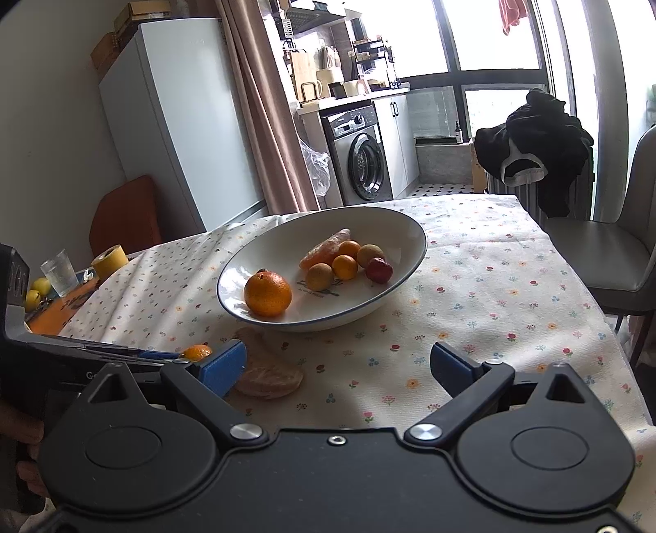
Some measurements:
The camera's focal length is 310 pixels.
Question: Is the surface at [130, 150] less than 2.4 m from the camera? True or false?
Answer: True

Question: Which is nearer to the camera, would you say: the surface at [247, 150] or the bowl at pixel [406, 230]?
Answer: Should be the bowl at pixel [406, 230].

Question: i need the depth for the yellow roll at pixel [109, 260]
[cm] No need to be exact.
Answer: It's about 49 cm away.

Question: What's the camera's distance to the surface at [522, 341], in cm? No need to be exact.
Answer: That's 18 cm.

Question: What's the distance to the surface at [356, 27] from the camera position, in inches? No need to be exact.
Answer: Around 86 in.

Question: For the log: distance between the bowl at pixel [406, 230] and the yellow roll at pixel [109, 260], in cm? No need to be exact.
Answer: I get 56 cm.

